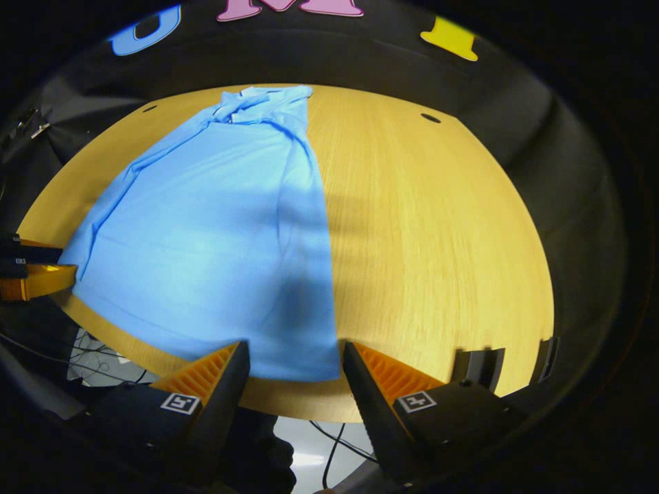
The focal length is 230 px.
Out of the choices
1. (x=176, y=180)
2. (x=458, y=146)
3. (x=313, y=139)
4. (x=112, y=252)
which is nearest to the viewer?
(x=112, y=252)

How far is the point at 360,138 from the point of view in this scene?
0.908 ft

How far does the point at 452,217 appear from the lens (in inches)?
8.45

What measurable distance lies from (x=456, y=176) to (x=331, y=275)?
254mm

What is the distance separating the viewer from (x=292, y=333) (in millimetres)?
133

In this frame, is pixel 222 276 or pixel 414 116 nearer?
pixel 222 276

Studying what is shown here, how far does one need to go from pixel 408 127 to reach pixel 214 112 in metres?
0.355

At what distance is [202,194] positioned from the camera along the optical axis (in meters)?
0.181

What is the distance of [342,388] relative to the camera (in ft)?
0.388

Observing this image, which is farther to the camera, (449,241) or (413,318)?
(449,241)

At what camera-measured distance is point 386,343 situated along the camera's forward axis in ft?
0.453

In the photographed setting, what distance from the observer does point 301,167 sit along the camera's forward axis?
0.706 feet

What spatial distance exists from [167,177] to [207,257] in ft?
0.462

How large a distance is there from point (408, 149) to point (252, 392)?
1.189ft

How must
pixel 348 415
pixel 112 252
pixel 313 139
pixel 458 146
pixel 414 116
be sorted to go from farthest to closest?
1. pixel 414 116
2. pixel 458 146
3. pixel 313 139
4. pixel 112 252
5. pixel 348 415

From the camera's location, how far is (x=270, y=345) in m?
0.127

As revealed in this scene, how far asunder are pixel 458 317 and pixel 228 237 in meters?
0.207

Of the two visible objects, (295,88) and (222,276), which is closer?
(222,276)

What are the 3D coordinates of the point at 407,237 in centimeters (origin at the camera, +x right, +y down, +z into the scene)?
(7.0, -1.0, 18.9)

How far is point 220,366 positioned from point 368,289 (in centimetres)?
11.6

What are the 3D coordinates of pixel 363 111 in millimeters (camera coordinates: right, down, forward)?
(80, -302, 355)

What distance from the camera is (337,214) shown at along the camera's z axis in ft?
0.626

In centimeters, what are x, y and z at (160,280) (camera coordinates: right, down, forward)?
(-13.0, 2.9, 13.2)
